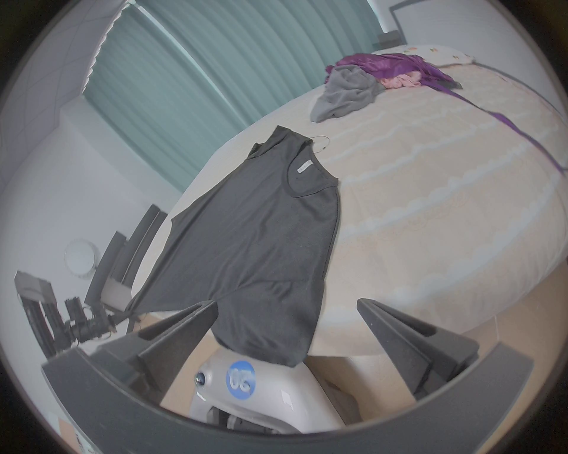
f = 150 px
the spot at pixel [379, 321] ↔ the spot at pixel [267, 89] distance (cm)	175.6
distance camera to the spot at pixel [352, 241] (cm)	14.5
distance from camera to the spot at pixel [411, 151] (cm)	16.1
